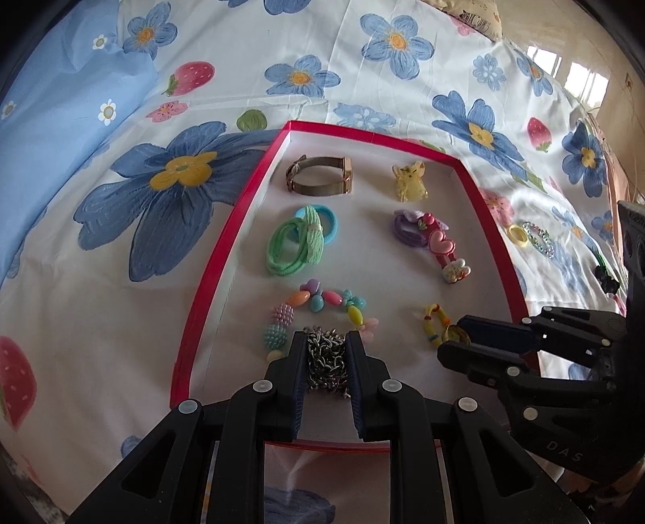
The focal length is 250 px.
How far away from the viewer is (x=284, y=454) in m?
0.100

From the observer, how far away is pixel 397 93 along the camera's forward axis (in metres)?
0.413

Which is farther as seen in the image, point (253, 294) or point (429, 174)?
point (429, 174)

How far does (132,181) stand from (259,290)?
0.746 feet

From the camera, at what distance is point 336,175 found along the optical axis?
0.228 metres

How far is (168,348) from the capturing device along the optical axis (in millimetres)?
128

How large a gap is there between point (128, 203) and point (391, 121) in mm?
425

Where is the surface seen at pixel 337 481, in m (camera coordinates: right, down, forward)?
(0.005, 0.101, 0.092)

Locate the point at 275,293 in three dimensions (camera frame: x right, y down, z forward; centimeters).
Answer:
(-3.1, 1.1, 15.0)

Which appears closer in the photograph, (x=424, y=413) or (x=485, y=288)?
(x=424, y=413)

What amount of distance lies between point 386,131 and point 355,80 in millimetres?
164

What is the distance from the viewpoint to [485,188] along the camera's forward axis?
31.3 centimetres

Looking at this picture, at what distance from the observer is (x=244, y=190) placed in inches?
6.31

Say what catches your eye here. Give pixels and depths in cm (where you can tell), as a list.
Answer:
- pink heart clip (435, 238): 17.4 cm
- flowered sheet (161, 282): 15.5 cm
- mesh-band watch (318, 175)
- bunched silver chain (326, 358)
- shallow red-rimmed tray (233, 227): 15.0 cm

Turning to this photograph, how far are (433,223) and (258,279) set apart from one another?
0.448 feet

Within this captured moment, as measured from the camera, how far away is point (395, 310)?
0.156m

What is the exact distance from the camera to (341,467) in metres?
0.097

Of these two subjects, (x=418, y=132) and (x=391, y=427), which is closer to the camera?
(x=391, y=427)
